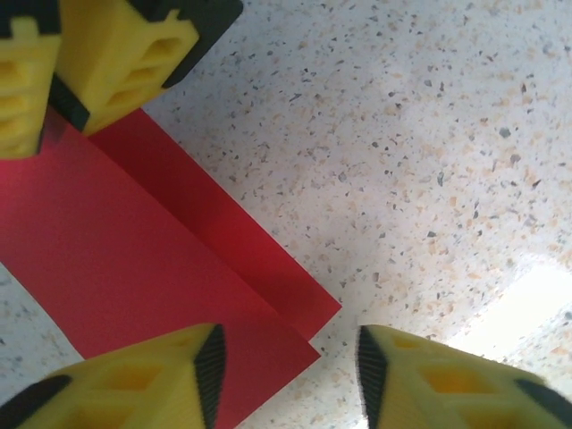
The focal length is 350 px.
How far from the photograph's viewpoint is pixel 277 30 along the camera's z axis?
14.6 cm

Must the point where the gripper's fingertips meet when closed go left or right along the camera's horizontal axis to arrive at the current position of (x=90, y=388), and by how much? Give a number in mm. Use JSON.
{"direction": "left", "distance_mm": 35}

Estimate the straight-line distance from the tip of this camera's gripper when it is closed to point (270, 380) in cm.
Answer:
5.0

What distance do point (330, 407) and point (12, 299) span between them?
147 mm

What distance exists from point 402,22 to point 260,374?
14.9 cm

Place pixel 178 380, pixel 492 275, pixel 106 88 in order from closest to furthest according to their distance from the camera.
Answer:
pixel 178 380
pixel 106 88
pixel 492 275

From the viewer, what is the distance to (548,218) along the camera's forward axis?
0.407ft

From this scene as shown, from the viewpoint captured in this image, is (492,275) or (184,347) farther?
(492,275)

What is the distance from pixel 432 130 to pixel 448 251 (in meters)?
0.05

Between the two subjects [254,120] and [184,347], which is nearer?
[184,347]

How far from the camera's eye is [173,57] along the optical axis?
8.9 cm

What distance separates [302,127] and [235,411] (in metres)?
0.12

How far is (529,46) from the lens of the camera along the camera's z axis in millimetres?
130

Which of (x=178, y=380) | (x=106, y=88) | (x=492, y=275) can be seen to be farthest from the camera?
(x=492, y=275)

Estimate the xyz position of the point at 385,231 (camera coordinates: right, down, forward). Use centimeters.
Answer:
(3.8, 0.6, 13.3)

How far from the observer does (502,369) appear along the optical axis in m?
0.07

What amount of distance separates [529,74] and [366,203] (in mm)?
77

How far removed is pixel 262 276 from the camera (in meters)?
0.14

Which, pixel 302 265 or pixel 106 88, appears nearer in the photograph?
pixel 106 88

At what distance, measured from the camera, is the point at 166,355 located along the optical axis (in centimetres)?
7.1

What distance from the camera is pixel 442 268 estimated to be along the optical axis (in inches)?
5.06

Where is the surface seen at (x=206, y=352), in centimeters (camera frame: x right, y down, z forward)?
(-1.8, 3.0, 7.6)

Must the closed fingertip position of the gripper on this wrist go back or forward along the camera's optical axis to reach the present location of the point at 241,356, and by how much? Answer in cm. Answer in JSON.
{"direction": "forward", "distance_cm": 3.8}

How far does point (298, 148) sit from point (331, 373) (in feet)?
0.29

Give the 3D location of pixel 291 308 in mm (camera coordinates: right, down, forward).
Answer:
(2, 37, 136)

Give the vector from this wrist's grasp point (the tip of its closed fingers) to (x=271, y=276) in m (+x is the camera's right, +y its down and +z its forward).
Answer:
(-0.007, -0.009, 0.045)

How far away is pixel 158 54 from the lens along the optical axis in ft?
0.28
